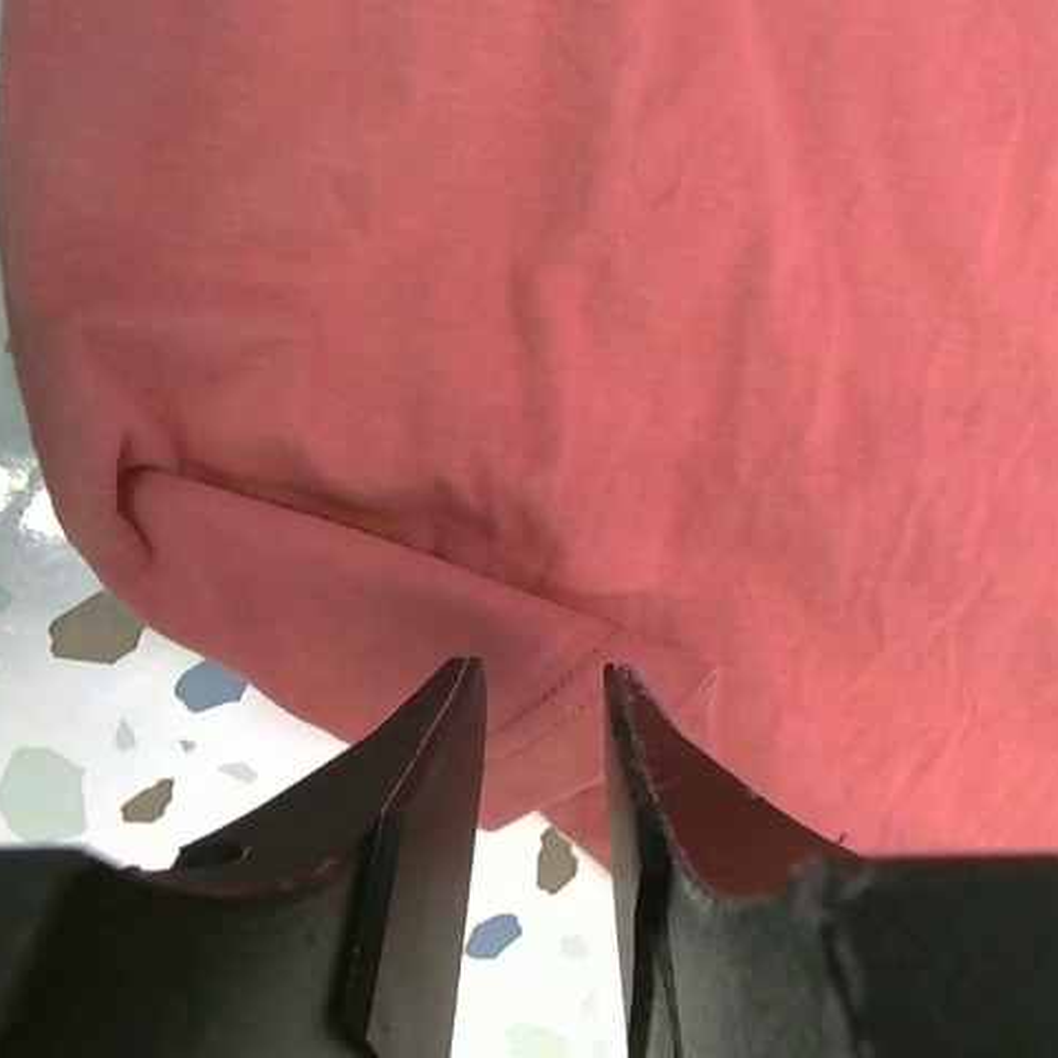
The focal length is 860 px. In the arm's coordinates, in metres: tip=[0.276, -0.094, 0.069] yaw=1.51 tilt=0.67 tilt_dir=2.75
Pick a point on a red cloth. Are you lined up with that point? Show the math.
Red cloth: pixel (799, 358)
Spot straight below the gripper: (504, 614)
Error right in the image ~ 0.077 m
Error up in the image ~ 0.054 m
Image right, in the arm's axes = (cos(yaw), sin(yaw)) = (cos(1.51), sin(1.51)) = (0.061, 0.998)
Image up, in the arm's axes = (-sin(yaw), cos(yaw)) = (-0.998, 0.061)
Move = error right * image right + error up * image up = 0.077 * (0.061, 0.998) + 0.054 * (-0.998, 0.061) = (-0.049, 0.080) m
New position = tip + move = (0.276, -0.094) + (-0.049, 0.080) = (0.227, -0.014) m
Distance to move = sqrt((-0.049)**2 + 0.080**2) = 0.094 m
Lined up (within 0.02 m)? 0.094 >= 0.02, so no
